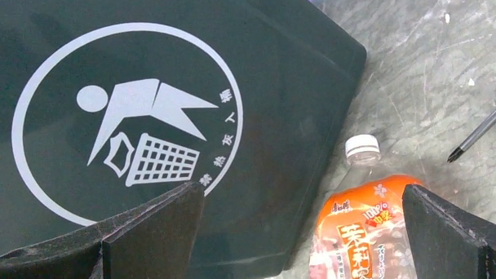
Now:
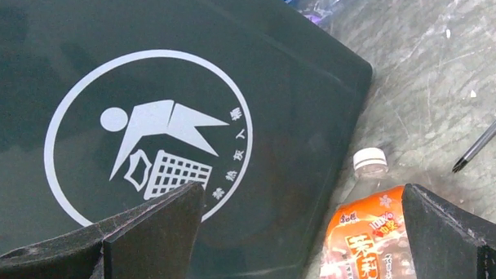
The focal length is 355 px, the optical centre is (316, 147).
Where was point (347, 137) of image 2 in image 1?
[338, 123]
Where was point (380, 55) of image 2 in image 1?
[375, 39]
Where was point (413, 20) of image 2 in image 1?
[410, 3]
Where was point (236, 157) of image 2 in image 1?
[225, 141]
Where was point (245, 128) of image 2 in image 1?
[236, 111]
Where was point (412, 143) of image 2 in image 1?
[406, 131]
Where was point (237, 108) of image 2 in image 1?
[227, 90]
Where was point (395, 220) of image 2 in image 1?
[389, 210]
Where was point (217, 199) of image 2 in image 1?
[204, 186]
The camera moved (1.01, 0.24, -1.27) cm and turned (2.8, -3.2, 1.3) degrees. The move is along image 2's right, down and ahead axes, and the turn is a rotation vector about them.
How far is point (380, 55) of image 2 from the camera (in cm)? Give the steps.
Match in image 1: (375, 39)
Lens distortion: small
With the camera's turn undone = (375, 39) rotated by (-2.8, 3.2, -1.3) degrees = (392, 55)
Shift in x = 392 - 380 = 12 px
Pixels from centre = 392 - 316 = 76 px
Depth = (focal length * move right - pixels from centre * move ahead) / shift = (355 * 1.01 - 76 * (-1.27)) / 12 = (358.55 - (-96.52)) / 12 = 455.07 / 12 = 37.9 cm
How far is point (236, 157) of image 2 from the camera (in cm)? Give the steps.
Match in image 1: (225, 141)
Lens distortion: small
With the camera's turn undone = (225, 141) rotated by (-2.8, 3.2, -1.3) degrees = (246, 160)
Shift in x = 246 - 236 = 10 px
Pixels from centre = 246 - 316 = -70 px
Depth = (focal length * move right - pixels from centre * move ahead) / shift = (355 * 1.01 - (-70) * (-1.27)) / 10 = (358.55 - 88.9) / 10 = 269.65 / 10 = 27.0 cm
